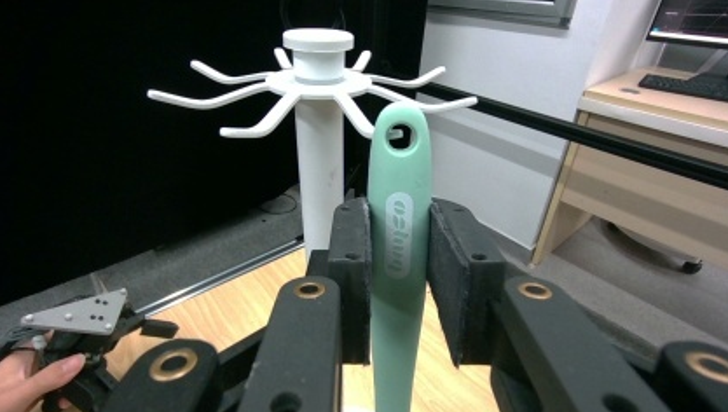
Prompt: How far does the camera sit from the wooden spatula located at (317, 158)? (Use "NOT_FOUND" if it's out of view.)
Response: NOT_FOUND

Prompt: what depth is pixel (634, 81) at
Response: 130.6 centimetres

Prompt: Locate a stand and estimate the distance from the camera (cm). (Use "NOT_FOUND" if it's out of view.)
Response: (320, 110), 13.7 centimetres

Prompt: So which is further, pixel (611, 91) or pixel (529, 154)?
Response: Pixel (529, 154)

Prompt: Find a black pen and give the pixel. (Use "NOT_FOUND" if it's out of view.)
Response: NOT_FOUND

